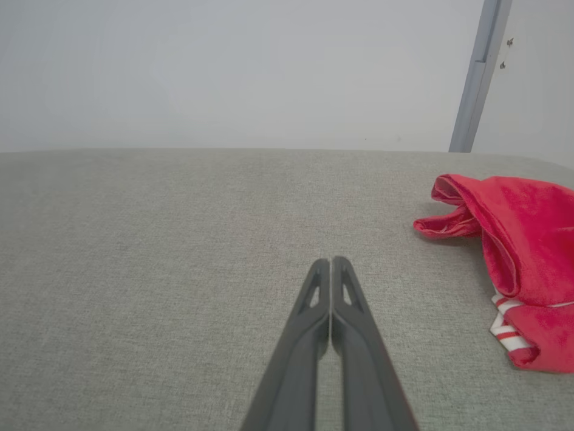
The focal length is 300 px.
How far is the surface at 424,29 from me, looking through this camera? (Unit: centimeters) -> 48.5 centimeters.
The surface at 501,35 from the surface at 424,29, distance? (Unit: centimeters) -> 14.4 centimeters.
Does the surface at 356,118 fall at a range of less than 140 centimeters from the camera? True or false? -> True.
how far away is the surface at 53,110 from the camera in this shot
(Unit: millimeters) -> 658 millimeters.
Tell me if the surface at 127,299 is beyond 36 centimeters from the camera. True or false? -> False.
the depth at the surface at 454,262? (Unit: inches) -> 8.8 inches.
